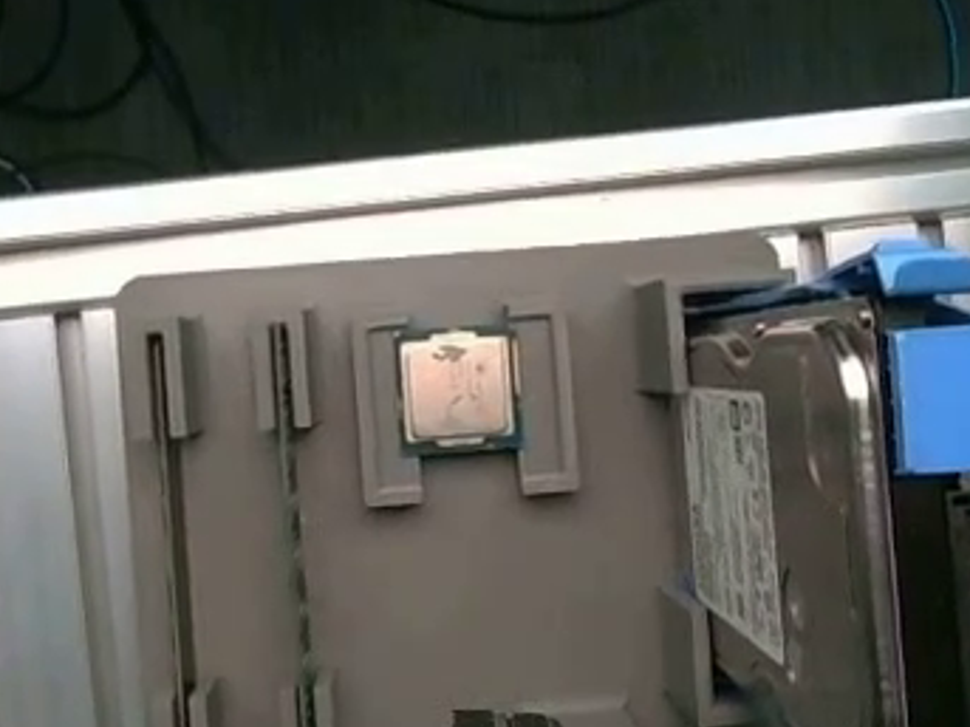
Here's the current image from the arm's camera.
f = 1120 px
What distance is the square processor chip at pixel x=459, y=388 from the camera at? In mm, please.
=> 335
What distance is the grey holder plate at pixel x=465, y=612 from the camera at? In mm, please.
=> 344
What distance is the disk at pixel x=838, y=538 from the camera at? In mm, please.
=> 216
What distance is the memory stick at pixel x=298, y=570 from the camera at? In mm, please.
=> 339
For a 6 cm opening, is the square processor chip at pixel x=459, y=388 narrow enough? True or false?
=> True.
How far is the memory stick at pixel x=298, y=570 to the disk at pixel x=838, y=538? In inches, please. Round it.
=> 7
